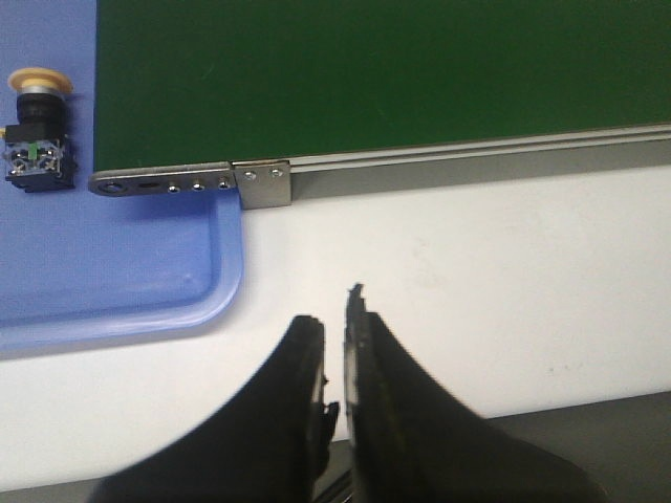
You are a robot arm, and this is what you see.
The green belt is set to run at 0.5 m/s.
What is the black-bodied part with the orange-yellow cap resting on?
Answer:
The blue tray
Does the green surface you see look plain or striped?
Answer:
Plain
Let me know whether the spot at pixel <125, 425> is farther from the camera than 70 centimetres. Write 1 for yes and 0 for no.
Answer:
0
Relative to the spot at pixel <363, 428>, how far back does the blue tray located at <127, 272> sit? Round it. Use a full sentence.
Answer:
The front-to-back separation from the spot at pixel <363, 428> back to the blue tray located at <127, 272> is 25 centimetres.
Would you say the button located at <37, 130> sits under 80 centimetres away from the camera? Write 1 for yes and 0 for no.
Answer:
1
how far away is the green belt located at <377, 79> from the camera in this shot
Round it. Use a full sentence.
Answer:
The depth of the green belt located at <377, 79> is 32 centimetres.
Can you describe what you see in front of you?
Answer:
A dark gripper is over a white surface, with a green belt in a metal frame, a blue tray and a push button with a rounded cap beyond it.
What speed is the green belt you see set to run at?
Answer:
The green belt is set to run at 0.5 m/s.
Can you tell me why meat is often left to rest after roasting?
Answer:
So it keeps its juices
